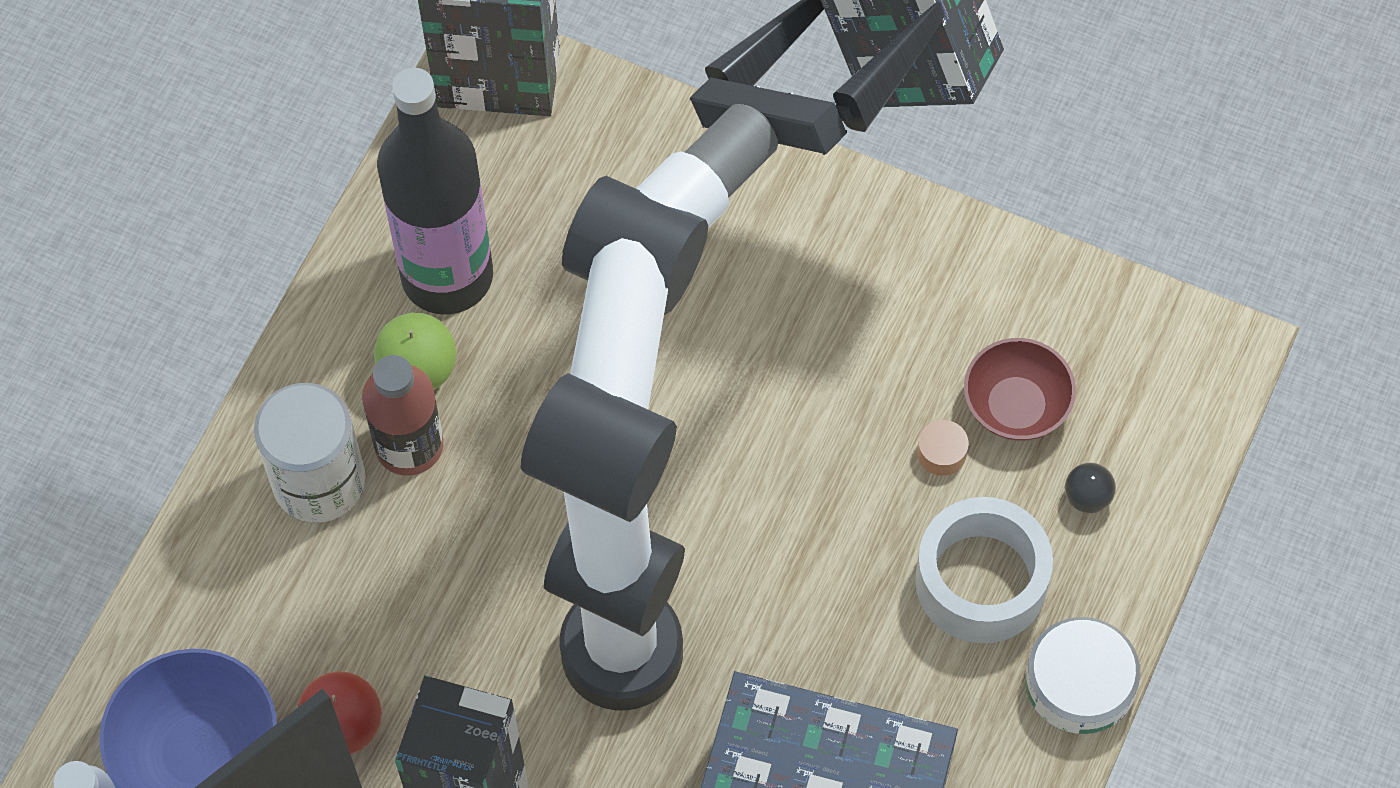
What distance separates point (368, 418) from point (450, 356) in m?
0.101

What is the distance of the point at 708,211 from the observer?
7.080ft

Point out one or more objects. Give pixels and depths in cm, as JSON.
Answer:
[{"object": "can", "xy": [310, 452], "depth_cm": 235.2}, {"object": "cylinder", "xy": [942, 447], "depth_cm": 244.7}]

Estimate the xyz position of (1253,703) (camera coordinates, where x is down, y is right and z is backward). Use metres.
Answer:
(0.331, 0.592, -3.324)

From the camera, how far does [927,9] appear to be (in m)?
2.232

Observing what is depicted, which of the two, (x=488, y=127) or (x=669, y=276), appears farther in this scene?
(x=488, y=127)

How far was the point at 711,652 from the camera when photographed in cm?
239.9

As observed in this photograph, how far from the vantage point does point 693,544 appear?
2.437 m

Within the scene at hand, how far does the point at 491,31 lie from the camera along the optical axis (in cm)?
248.2

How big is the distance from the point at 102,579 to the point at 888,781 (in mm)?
1388

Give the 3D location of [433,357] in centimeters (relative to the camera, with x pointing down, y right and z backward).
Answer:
(-2.9, -21.0, -244.8)

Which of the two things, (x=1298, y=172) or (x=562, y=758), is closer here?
(x=562, y=758)

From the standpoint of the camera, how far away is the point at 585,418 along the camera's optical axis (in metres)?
1.997

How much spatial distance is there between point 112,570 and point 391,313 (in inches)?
39.10

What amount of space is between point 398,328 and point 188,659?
1.014ft

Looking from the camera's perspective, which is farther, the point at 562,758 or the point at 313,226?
the point at 313,226

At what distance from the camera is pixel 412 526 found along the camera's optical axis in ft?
8.021

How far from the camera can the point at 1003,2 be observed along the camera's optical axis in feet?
12.115
